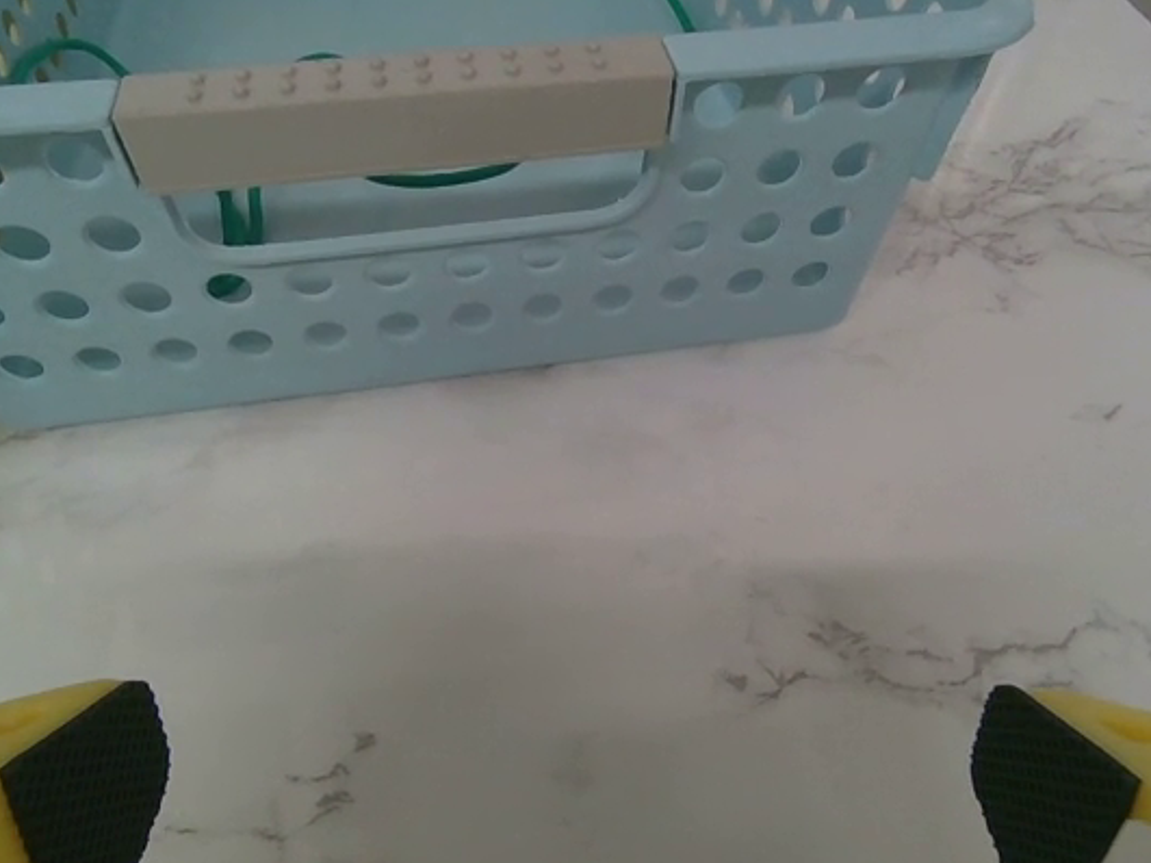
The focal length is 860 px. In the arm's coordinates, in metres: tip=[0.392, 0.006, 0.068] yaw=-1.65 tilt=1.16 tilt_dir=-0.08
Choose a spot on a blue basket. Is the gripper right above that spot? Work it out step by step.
Blue basket: pixel (57, 285)
Going straight down, the gripper lands at: (573, 851)
Error right in the image: about -0.088 m
Error up in the image: about 0.076 m
Image right, in the arm's axes = (cos(yaw), sin(yaw)) = (cos(-1.65), sin(-1.65)) = (-0.079, -0.997)
Image up, in the arm's axes = (-sin(yaw), cos(yaw)) = (0.997, -0.079)
Move = error right * image right + error up * image up = -0.088 * (-0.079, -0.997) + 0.076 * (0.997, -0.079) = (0.083, 0.082) m
Target = tip + move = (0.392, 0.006) + (0.083, 0.082) = (0.475, 0.088) m
Distance to move = sqrt(0.083^2 + 0.082^2) = 0.117 m
Lined up (within 0.02 m)? 0.117 >= 0.02, so no
